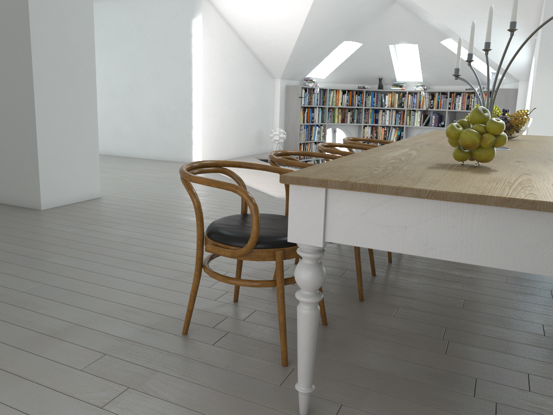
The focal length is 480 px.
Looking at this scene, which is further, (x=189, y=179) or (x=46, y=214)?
(x=46, y=214)

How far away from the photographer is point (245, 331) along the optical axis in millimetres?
2132

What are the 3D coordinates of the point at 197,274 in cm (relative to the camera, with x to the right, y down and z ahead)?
(-34, 35, 204)

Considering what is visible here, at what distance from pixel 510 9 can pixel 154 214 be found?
521cm

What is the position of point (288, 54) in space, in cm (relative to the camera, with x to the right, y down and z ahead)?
(21, -249, 858)

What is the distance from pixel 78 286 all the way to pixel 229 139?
5966 millimetres

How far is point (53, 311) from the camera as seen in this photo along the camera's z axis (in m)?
2.27

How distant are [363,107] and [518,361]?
9314 millimetres

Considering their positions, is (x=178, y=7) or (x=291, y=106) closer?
(x=178, y=7)

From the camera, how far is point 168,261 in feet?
9.89

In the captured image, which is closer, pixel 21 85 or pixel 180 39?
pixel 21 85

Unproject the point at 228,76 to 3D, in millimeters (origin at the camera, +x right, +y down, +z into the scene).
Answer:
(-811, -1978, 8121)

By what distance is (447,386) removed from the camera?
1761 millimetres

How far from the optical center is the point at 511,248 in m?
1.19

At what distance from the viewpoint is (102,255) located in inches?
122

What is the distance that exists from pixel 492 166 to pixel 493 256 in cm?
65

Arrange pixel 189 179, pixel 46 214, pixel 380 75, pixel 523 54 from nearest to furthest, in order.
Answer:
1. pixel 189 179
2. pixel 46 214
3. pixel 523 54
4. pixel 380 75

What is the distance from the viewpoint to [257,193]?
5.34m

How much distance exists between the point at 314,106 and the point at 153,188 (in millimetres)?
5620

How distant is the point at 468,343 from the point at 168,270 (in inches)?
66.0

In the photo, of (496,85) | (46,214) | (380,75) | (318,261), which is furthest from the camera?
(380,75)

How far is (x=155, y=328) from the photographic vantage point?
2.13 metres

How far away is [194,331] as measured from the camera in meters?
2.12
